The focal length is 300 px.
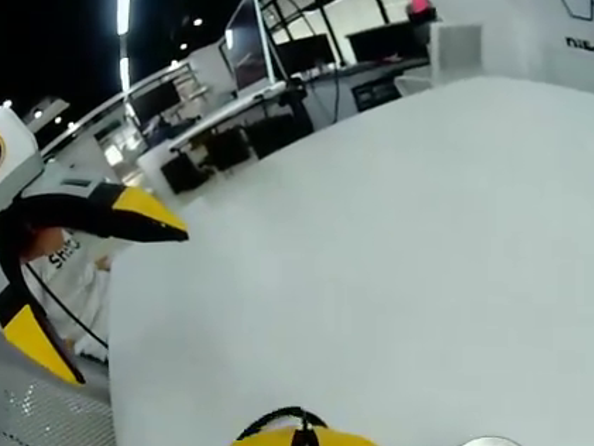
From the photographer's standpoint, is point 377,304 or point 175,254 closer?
point 377,304

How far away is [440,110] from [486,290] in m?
0.465

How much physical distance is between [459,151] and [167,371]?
0.377 m

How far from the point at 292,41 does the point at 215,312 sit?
8.556ft

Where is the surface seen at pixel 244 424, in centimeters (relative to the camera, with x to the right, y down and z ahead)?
(-2.9, 10.4, 12.9)

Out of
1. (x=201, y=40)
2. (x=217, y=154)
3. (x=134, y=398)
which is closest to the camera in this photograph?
(x=134, y=398)

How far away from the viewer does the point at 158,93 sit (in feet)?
9.829

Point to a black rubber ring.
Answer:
(277,414)

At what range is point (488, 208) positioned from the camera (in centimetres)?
21.2

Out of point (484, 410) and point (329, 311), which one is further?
point (329, 311)

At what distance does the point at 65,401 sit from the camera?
161 mm

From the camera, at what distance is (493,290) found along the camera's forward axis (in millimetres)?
147

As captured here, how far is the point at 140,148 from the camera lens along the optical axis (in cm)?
410.6

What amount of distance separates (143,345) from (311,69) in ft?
8.553

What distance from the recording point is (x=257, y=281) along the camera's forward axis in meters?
0.233

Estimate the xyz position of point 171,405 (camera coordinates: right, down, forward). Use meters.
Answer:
(-0.083, 0.113, 0.153)

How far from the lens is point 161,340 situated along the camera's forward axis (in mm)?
211

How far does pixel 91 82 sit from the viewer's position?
332.0cm
